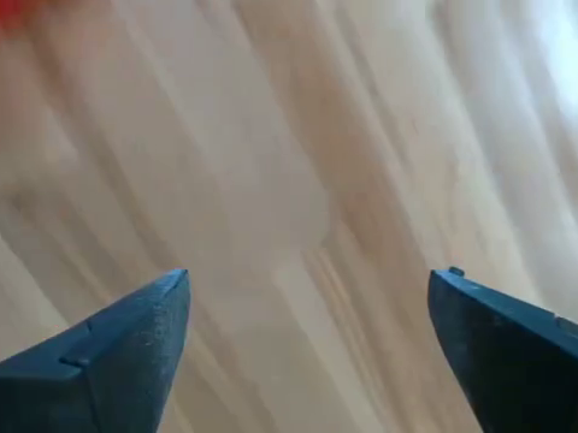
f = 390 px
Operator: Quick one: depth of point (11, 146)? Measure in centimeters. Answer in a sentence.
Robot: Seen from the camera, point (11, 146) lies at a depth of 15.1cm.
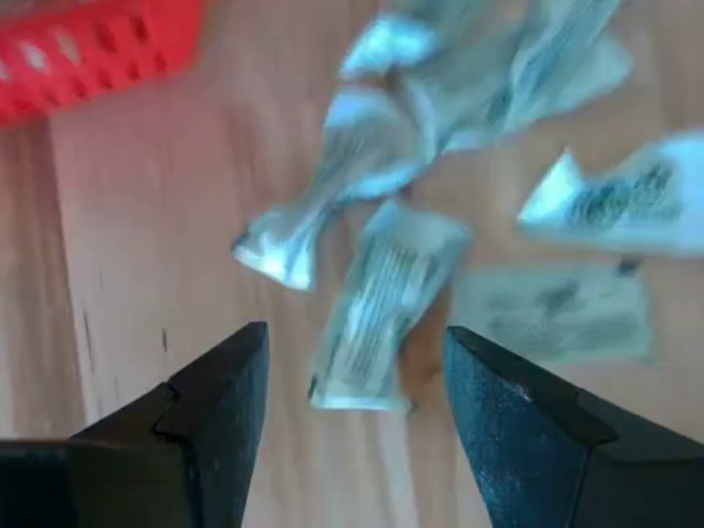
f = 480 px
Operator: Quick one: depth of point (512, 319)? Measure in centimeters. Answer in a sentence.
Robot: Seen from the camera, point (512, 319) lies at a depth of 14.4cm.
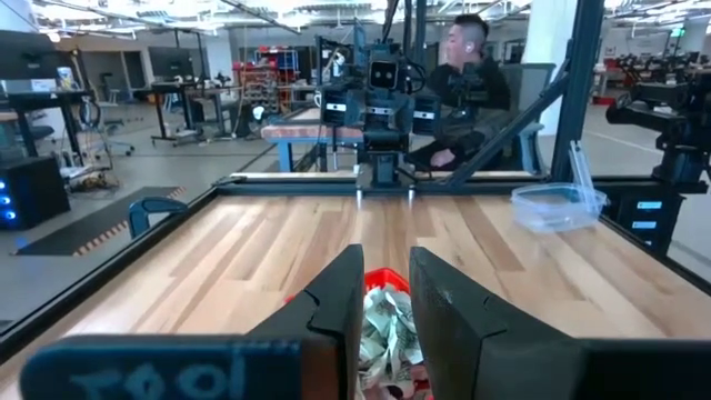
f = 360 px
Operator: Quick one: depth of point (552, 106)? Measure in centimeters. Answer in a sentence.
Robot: Seen from the camera, point (552, 106) lies at a depth of 70.0cm.
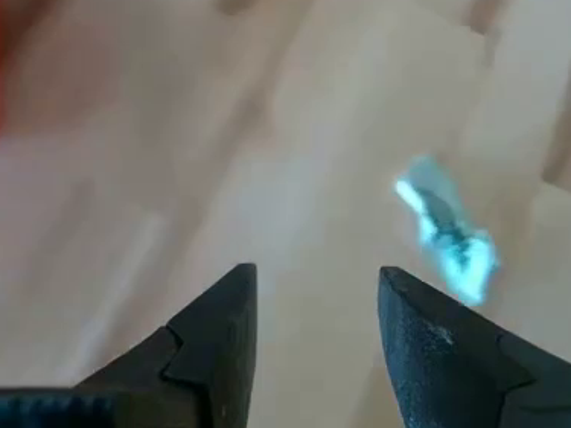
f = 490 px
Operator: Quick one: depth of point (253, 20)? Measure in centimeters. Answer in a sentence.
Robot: Seen from the camera, point (253, 20) lies at a depth of 22.6cm.
